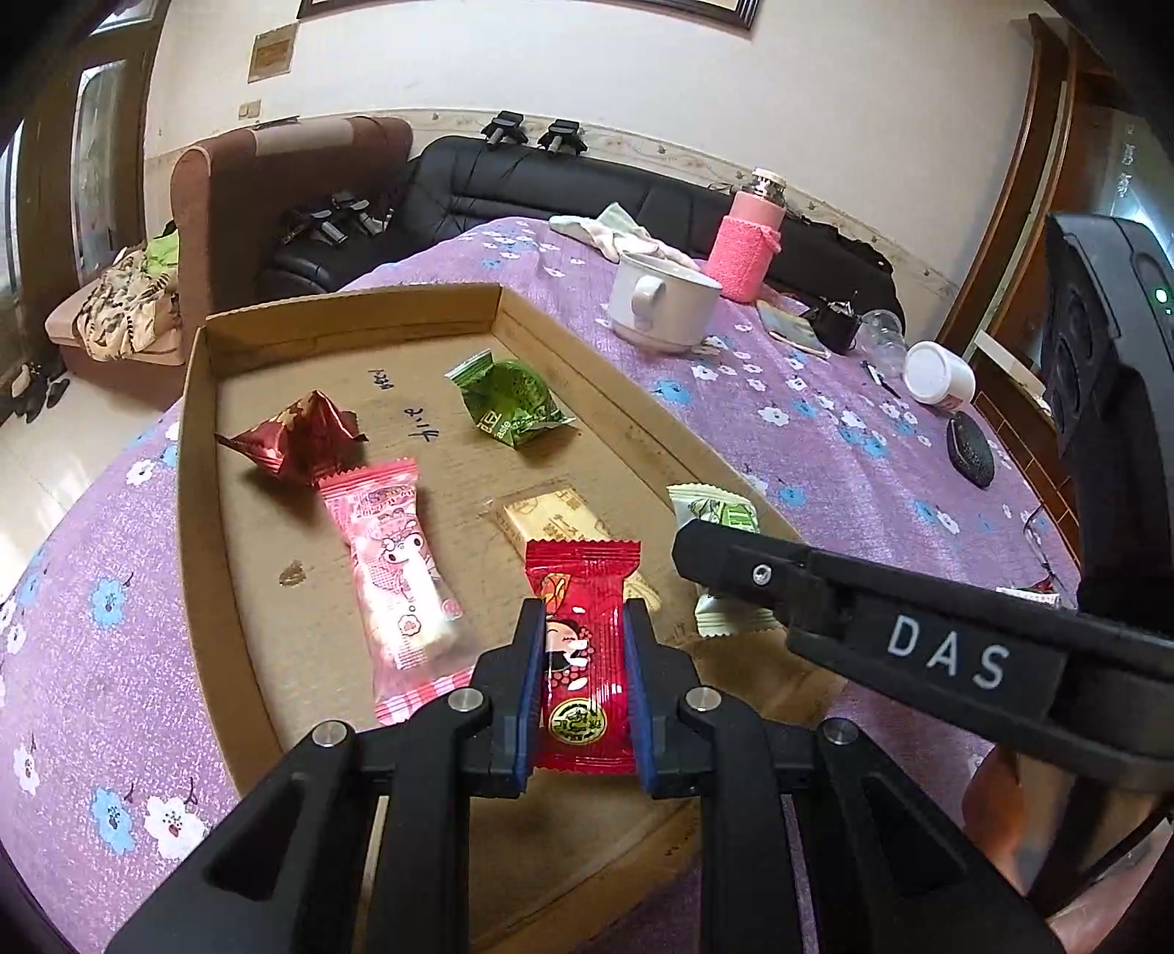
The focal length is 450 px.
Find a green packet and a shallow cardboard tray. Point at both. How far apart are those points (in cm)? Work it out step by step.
Green packet: pixel (511, 405), depth ≈ 21.5 cm
Shallow cardboard tray: pixel (564, 859), depth ≈ 10.0 cm
Difference in the image plane ≈ 15.3 cm
Depth difference = 21.5 - 10.0 = 11.5 cm
Distance = √(difference in the image plane² + depth difference²) = √(15.3² + 11.5²) = 19.1 cm
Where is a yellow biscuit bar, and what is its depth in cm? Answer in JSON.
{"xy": [548, 511], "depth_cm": 17.8}
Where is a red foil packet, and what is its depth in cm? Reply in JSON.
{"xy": [577, 577], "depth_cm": 12.5}
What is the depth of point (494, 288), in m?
0.285
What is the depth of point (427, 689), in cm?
11.9
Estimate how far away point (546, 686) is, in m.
0.101
